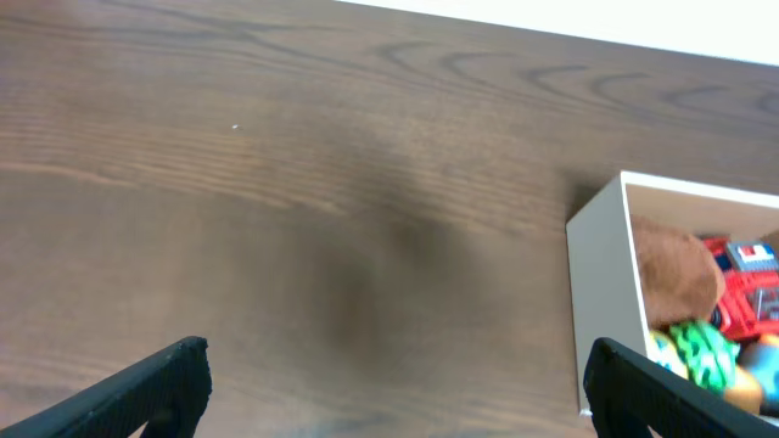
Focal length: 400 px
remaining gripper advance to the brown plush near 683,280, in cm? 19
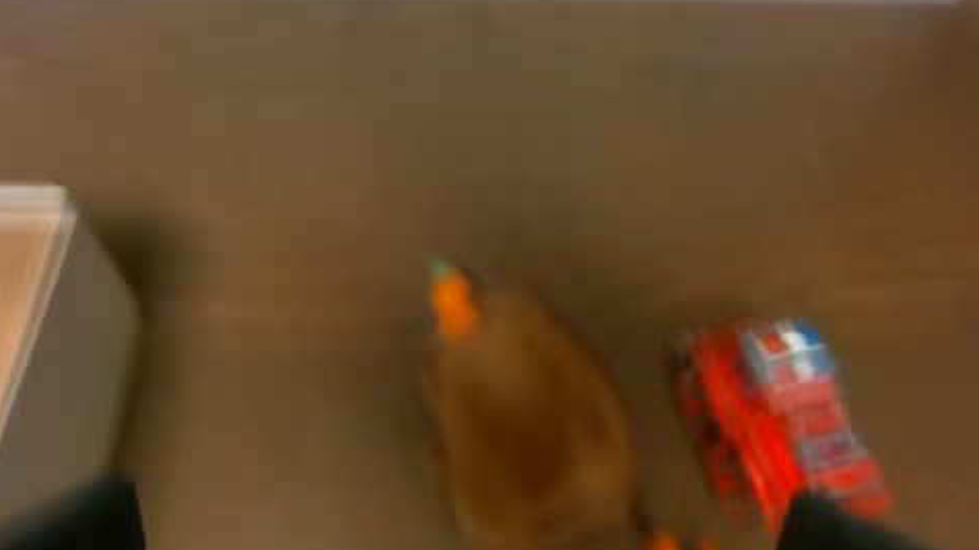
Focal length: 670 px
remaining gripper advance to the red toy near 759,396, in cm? 19
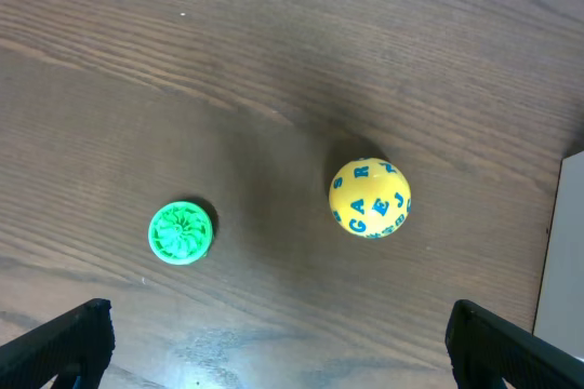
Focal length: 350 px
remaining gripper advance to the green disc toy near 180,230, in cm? 17
